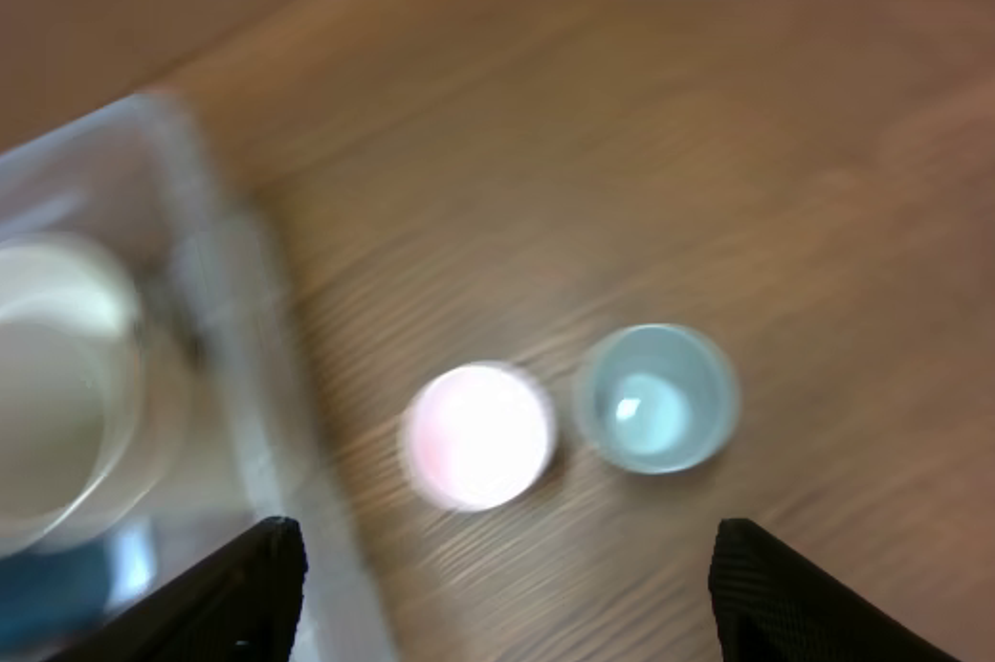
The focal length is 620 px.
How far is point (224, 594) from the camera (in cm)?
7.2
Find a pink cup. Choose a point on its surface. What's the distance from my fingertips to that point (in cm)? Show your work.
Where the fingertips would meet: pixel (494, 556), depth ~ 9.5 cm
Pink cup: pixel (477, 429), depth ~ 33.9 cm
Ahead = object depth - fingertip depth = 33.9 - 9.5 = 24.4 cm
Right of the fingertips ~ -1.0 cm
Down from the fingertips ~ 2.0 cm
Straight-line distance = sqrt(ahead**2 + right**2 + down**2) = sqrt(24.4**2 + (-1.0)**2 + 2.0**2) = 24.5 cm
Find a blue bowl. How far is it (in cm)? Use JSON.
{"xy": [657, 391], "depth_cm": 40.1}
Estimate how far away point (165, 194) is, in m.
0.419
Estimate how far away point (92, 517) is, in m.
0.233
